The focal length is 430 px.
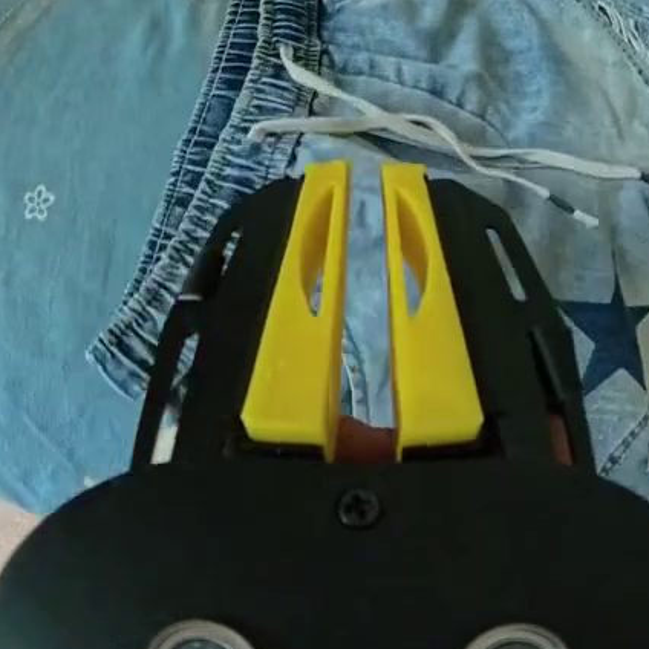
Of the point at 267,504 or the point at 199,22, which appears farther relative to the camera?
the point at 199,22

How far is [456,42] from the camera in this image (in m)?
0.28

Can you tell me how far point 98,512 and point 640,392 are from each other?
1.217 ft

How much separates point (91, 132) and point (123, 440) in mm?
199

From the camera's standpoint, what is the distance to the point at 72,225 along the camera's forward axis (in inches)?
9.69

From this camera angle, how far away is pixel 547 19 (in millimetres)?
325

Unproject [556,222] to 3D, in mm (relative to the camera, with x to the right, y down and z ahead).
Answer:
(169, -65, 279)

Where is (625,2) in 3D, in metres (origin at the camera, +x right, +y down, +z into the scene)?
(0.393, -0.380, 0.352)

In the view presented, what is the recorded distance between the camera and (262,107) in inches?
9.85

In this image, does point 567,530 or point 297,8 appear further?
point 297,8

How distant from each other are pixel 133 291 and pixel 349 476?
8.72 inches

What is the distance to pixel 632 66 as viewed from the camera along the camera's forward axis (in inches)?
13.70

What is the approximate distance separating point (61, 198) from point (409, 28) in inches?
11.26

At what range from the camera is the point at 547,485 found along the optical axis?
2.24 inches

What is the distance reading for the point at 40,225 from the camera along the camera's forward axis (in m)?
0.24

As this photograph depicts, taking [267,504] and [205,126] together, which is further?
[205,126]

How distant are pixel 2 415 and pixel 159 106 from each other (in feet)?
0.76

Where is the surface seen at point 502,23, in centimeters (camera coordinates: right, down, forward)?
(16.7, -26.7, 30.5)

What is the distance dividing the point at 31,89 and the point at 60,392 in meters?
0.21

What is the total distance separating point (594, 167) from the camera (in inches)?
11.30

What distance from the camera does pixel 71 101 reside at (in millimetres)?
245
